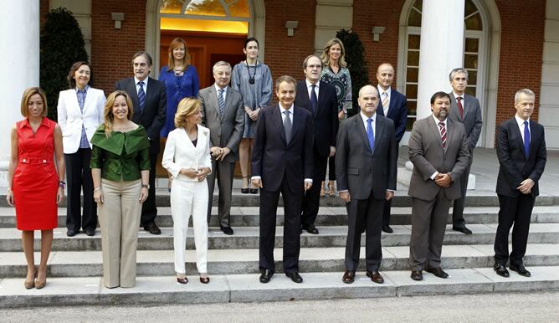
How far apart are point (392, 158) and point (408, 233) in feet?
5.22

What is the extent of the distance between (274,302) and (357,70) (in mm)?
8529

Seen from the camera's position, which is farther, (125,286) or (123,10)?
(123,10)

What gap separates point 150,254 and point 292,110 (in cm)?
210

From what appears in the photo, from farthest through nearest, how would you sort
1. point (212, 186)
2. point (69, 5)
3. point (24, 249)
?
point (69, 5) → point (212, 186) → point (24, 249)

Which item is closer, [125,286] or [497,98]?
[125,286]

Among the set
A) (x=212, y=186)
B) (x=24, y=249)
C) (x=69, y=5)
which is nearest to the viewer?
(x=24, y=249)

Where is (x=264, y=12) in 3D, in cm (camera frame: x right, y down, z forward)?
(-33, -339, 1456)

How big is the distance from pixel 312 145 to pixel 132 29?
8.95m

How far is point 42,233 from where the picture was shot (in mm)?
5789

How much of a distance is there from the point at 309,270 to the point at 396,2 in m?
10.2

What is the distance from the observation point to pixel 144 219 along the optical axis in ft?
23.1

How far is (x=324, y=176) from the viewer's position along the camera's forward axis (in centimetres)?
740

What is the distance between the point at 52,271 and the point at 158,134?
5.87ft

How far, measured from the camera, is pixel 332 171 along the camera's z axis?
795 centimetres

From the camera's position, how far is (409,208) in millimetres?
8430

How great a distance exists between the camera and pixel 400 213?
8.04 m

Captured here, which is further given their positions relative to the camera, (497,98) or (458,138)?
(497,98)

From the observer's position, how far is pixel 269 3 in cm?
1461

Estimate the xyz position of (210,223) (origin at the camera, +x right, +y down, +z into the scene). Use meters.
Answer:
(-0.80, 0.72, 7.39)

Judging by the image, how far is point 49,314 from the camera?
5.45 metres

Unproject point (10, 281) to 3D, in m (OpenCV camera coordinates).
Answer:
(-2.51, 1.12, 5.96)

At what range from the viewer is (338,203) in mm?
8328
